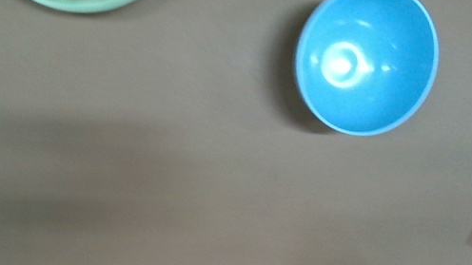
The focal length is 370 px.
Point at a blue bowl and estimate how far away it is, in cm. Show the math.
Pixel: (366, 50)
Edge pixels: (304, 26), (429, 89)
Apparent size = √((429 − 304)² + (89 − 26)²) = 140 px
Real size ≈ 13.4 cm
Depth = focal length × real size / apparent size = 370 × 13.4 / 140 = 35.4 cm
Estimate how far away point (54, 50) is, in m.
0.358
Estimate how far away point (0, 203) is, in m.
0.388
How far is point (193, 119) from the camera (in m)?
0.386
